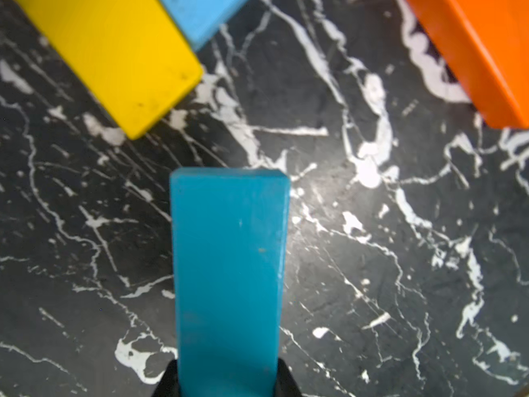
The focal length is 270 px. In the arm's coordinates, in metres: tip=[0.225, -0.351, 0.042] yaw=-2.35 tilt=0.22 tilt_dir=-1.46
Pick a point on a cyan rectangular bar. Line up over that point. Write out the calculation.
Cyan rectangular bar: pixel (218, 395)
Where the gripper would land: (227, 374)
Gap right in the picture ≈ -0.005 m
Gap up in the picture ≈ 0.009 m, ignoring height (the point only appears below the landing spot because of the viewpoint)
Picture right, in the arm's axes = (cos(yaw), sin(yaw)) = (cos(-2.35), sin(-2.35)) = (-0.703, -0.711)
Picture up, in the arm's axes = (-sin(yaw), cos(yaw)) = (0.711, -0.703)
Move = gap right × picture right + gap up × picture up = -0.005 × (-0.703, -0.711) + 0.009 × (0.711, -0.703) = (0.010, -0.003) m
Goal = tip + move = (0.225, -0.351) + (0.010, -0.003) = (0.235, -0.354) m
Length of the move = √(0.010² + (-0.003)²) = 0.010 m
Already lined up (within 0.02 m)? 0.010 < 0.02, so yes
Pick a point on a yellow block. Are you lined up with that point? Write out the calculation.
Yellow block: pixel (108, 26)
Where the gripper would land: (227, 374)
Gap right in the picture ≈ -0.030 m
Gap up in the picture ≈ 0.101 m
Picture right, in the arm's axes = (cos(yaw), sin(yaw)) = (cos(-2.35), sin(-2.35)) = (-0.703, -0.711)
Picture up, in the arm's axes = (-sin(yaw), cos(yaw)) = (0.711, -0.703)
Move = gap right × picture right + gap up × picture up = -0.030 × (-0.703, -0.711) + 0.101 × (0.711, -0.703) = (0.093, -0.050) m
Goal = tip + move = (0.225, -0.351) + (0.093, -0.050) = (0.318, -0.401) m
Length of the move = √(0.093² + (-0.050)²) = 0.106 m
Lined up (within 0.02 m)? 0.106 ≥ 0.02, so no
